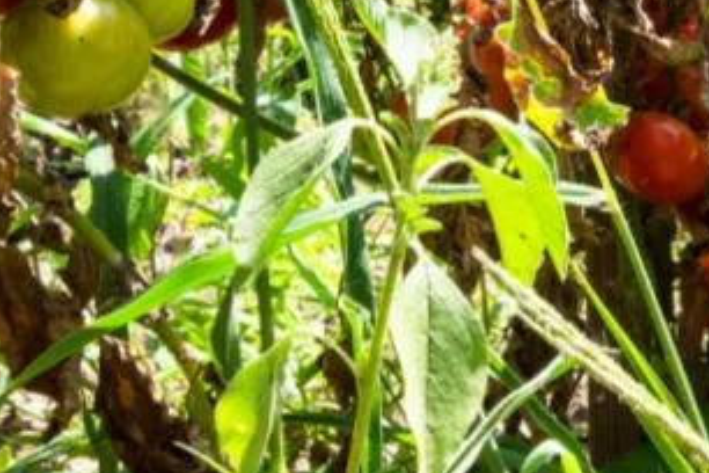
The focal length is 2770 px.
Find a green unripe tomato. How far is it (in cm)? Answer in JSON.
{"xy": [77, 54], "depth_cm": 98.3}
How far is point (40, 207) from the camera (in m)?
1.135
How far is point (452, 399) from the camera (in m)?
0.736
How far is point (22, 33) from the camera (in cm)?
99.4
